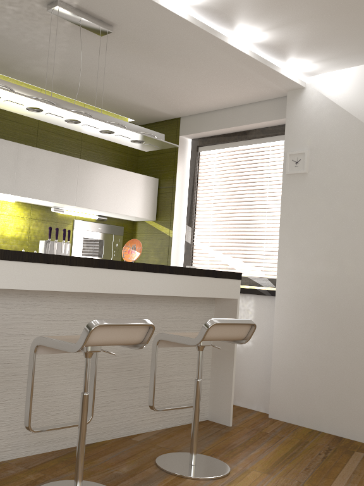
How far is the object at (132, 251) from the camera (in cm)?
411.0
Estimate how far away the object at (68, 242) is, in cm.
517.7
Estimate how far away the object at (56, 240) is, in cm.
508.1
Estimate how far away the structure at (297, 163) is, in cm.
451.1
